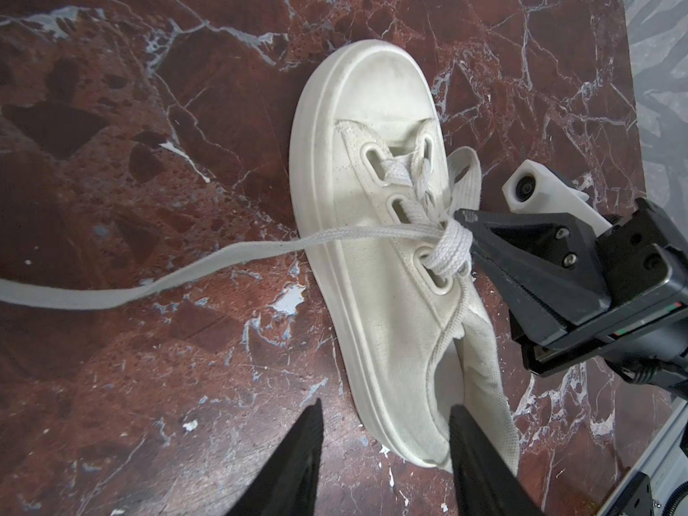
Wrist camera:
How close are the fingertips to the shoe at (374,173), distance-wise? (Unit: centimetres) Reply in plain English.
The shoe at (374,173) lies roughly 11.3 cm from the fingertips.
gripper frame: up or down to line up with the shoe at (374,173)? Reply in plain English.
For pointing at the shoe at (374,173), the required vertical shift in the gripper frame is up.
